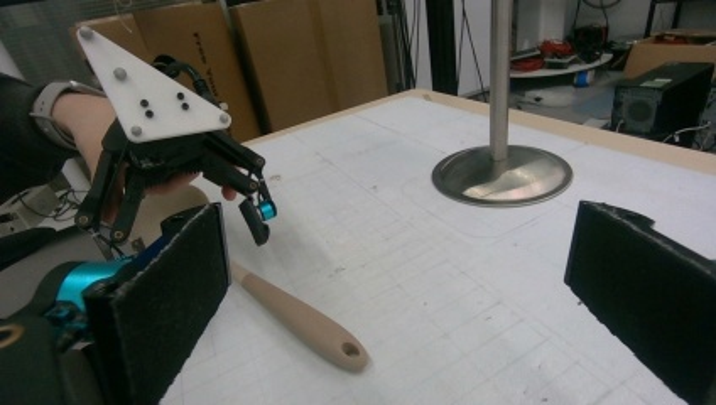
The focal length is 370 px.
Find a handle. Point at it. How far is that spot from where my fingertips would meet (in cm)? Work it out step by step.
Where the fingertips would meet: at (386, 223), depth ≈ 11.2 cm
Handle: at (314, 328), depth ≈ 24.4 cm
Forward = object depth − fingertip depth = 24.4 − 11.2 = 13.2 cm
Right of the fingertips ≈ -3.7 cm
Down from the fingertips ≈ 7.7 cm
Straight-line distance = √(forward² + right² + down²) = √(13.2² + (-3.7)² + 7.7²) = 15.7 cm
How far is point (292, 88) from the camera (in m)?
1.982
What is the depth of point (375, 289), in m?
0.288
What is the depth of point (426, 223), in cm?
35.4
